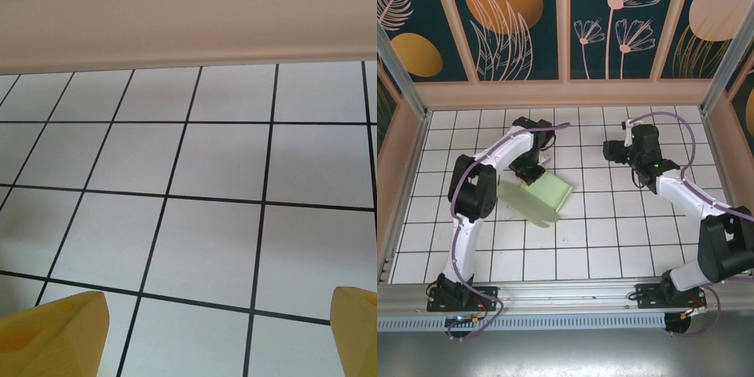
Need to know the nearer one: the spot at pixel (x=140, y=269) or the spot at pixel (x=77, y=324).
1: the spot at pixel (x=140, y=269)
2: the spot at pixel (x=77, y=324)
2
How far is the spot at pixel (x=9, y=183) from me, looking through this camera?
1: 392mm
2: 1572mm
3: 785mm
1
Less than 800mm between the lens and the spot at pixel (x=56, y=63)?
1: Yes
2: No
1
